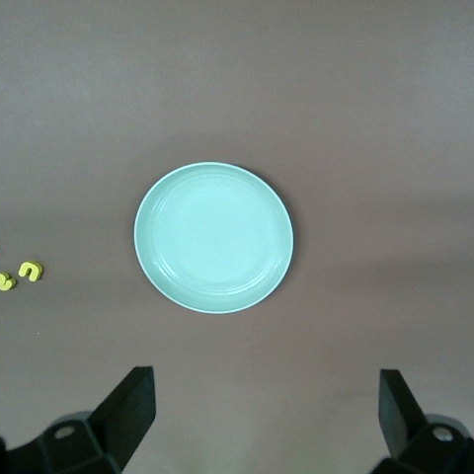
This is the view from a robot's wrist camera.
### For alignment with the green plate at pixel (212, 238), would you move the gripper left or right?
Left.

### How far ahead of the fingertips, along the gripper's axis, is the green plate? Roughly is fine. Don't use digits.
Thirty-four centimetres.

